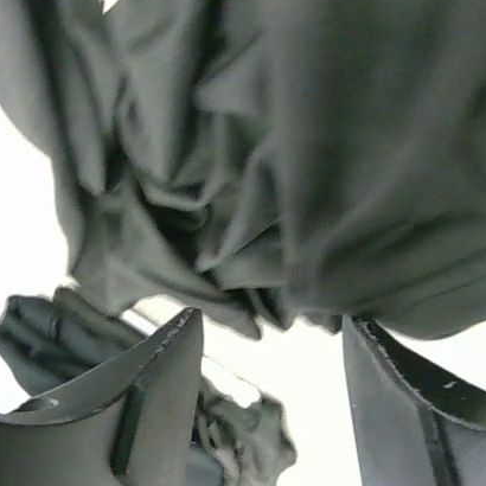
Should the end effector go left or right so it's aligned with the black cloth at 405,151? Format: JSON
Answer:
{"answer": "right"}
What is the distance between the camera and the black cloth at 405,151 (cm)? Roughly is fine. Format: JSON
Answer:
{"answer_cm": 12}
